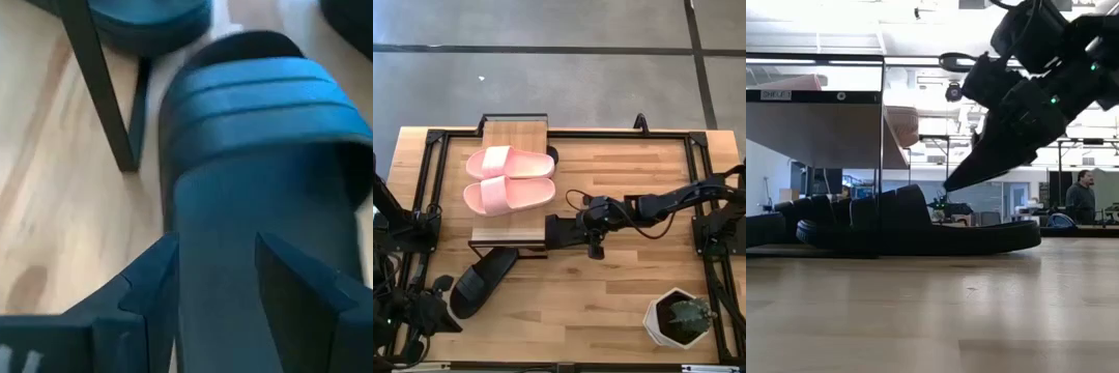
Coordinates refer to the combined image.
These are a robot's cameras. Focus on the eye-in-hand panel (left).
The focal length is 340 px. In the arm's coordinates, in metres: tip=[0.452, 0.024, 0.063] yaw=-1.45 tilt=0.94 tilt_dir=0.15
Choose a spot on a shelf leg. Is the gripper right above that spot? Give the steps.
Shelf leg: at (100, 84)
Where the gripper would land: (215, 291)
Error right in the picture ≈ -0.046 m
Error up in the picture ≈ 0.067 m
Picture right, in the arm's axes = (cos(yaw), sin(yaw)) = (cos(-1.45), sin(-1.45)) = (0.121, -0.993)
Picture up, in the arm's axes = (-sin(yaw), cos(yaw)) = (0.993, 0.121)
Move = error right · picture right + error up · picture up = -0.046 · (0.121, -0.993) + 0.067 · (0.993, 0.121) = (0.061, 0.054) m
New position = tip + move = (0.452, 0.024) + (0.061, 0.054) = (0.513, 0.078) m
Distance to move = √(0.061² + 0.054²) = 0.081 m
Lined up (within 0.02 m)? 0.081 ≥ 0.02, so no
